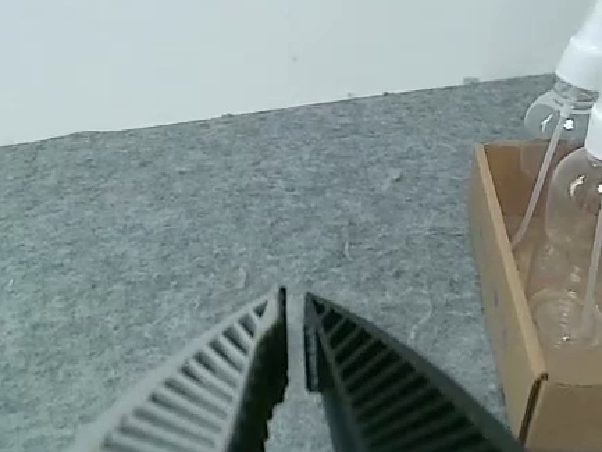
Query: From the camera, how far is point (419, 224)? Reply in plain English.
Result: Approximately 14.5 inches.
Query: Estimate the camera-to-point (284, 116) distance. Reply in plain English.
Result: 18.9 inches, roughly.
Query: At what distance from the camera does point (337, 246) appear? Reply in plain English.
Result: Its depth is about 14.2 inches.
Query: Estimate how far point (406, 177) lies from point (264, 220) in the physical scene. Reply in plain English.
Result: Close to 3.9 inches.
